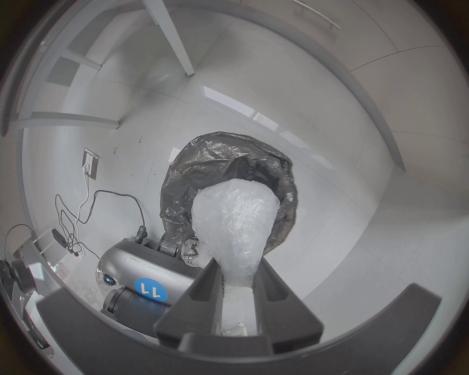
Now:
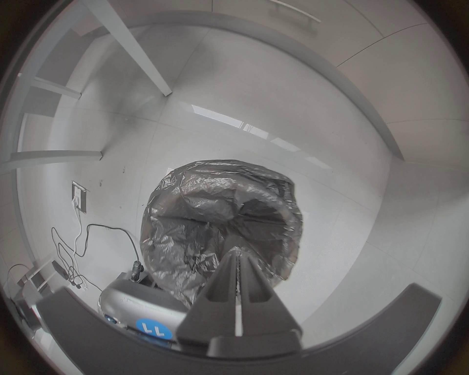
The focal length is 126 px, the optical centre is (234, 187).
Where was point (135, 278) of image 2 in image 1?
[138, 242]
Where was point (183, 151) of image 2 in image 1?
[199, 128]
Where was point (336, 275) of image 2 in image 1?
[324, 268]
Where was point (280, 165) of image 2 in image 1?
[285, 152]
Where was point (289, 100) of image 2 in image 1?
[301, 95]
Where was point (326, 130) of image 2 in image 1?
[333, 128]
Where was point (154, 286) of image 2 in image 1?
[157, 249]
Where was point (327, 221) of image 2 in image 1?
[321, 213]
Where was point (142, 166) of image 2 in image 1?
[158, 138]
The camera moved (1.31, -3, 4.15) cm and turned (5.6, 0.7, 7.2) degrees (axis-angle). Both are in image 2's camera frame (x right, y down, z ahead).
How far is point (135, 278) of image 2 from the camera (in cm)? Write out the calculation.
Same point in image 1: (138, 242)
Lens distortion: too large to triangulate
Estimated depth: about 28.0 cm
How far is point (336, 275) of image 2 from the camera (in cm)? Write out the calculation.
Same point in image 1: (324, 268)
Lens distortion: too large to triangulate
Estimated depth: about 57.7 cm
